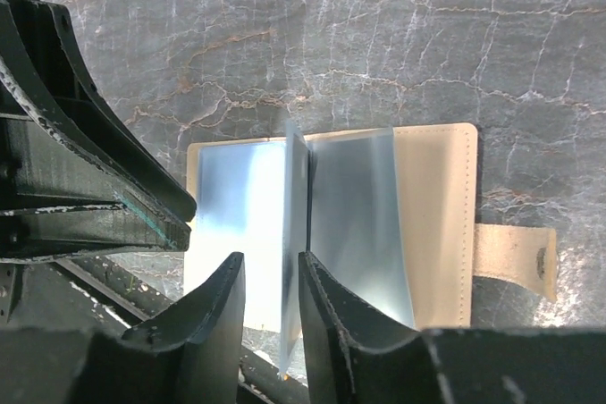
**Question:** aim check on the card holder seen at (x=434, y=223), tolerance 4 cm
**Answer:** No.

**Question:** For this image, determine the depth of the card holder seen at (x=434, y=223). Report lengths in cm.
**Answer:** 16.7 cm.

